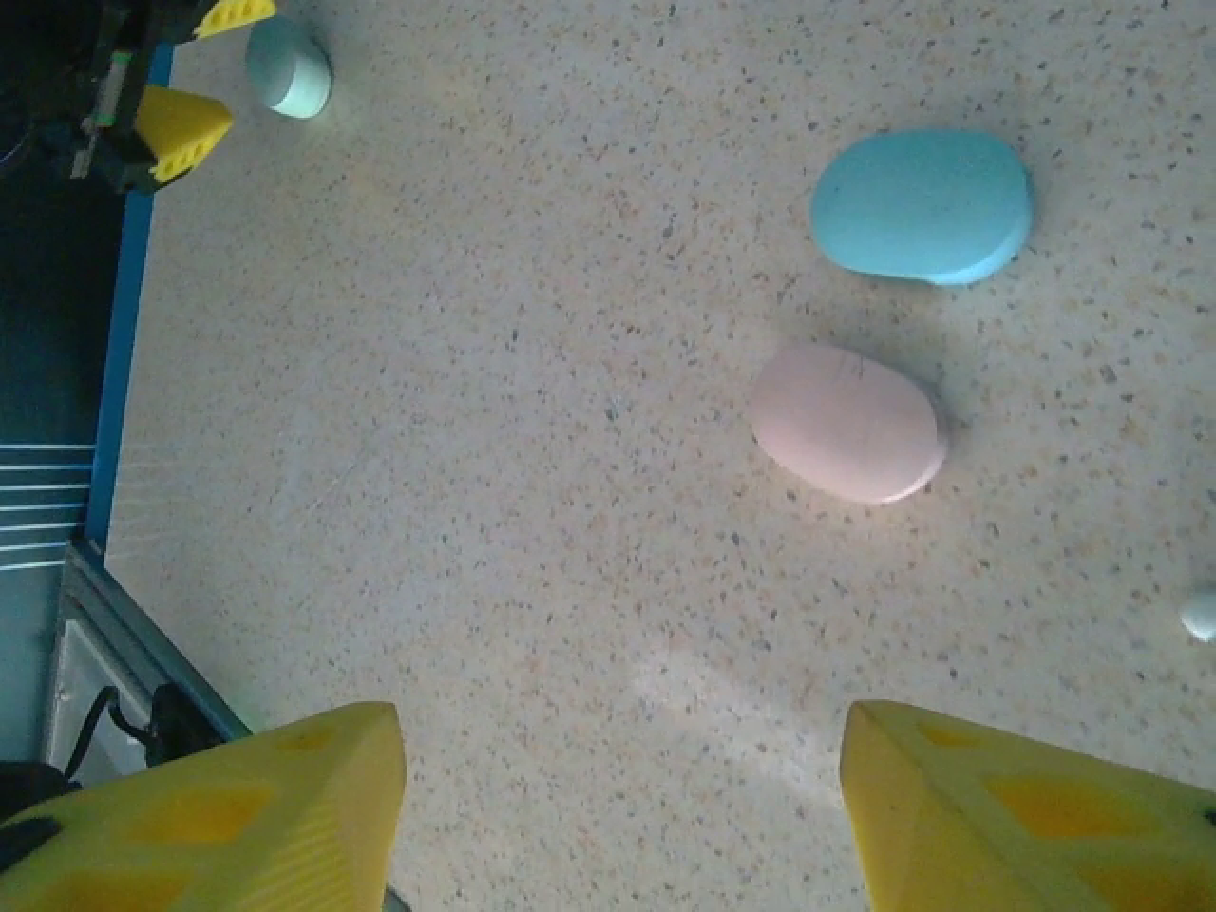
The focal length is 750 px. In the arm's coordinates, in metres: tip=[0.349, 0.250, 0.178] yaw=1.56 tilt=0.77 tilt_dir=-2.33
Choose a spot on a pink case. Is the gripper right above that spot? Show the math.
Pink case: at (846, 422)
Where the gripper would land: (934, 587)
Offset right in the picture ≈ -0.018 m
Offset up in the picture ≈ 0.050 m
Picture right, in the arm's axes = (cos(yaw), sin(yaw)) = (cos(1.56), sin(1.56)) = (0.011, 1.000)
Picture up, in the arm's axes = (-sin(yaw), cos(yaw)) = (-1.000, 0.011)
Move = offset right × picture right + offset up × picture up = -0.018 × (0.011, 1.000) + 0.050 × (-1.000, 0.011) = (-0.050, -0.017) m
Goal = tip + move = (0.349, 0.250) + (-0.050, -0.017) = (0.299, 0.233) m
Distance to move = √((-0.050)² + (-0.017)²) = 0.053 m
Lined up (within 0.02 m)? 0.053 ≥ 0.02, so no
